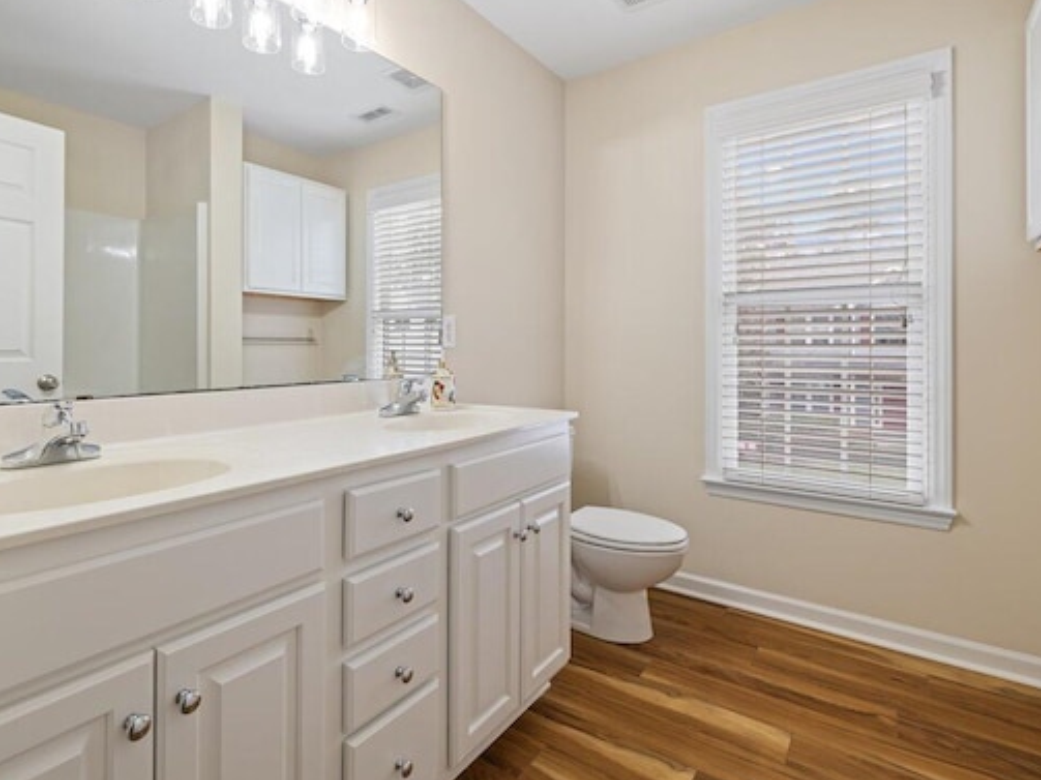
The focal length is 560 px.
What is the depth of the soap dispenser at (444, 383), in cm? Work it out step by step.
Edge pixels: (442, 357), (438, 408)
Real span ≈ 18.5 cm
Span in pixels = √((442 − 438)² + (408 − 357)²) = 51 px
Distance from the camera = focal length × real span ÷ span in pixels = 560 × 18.5 ÷ 51 = 203.1 cm
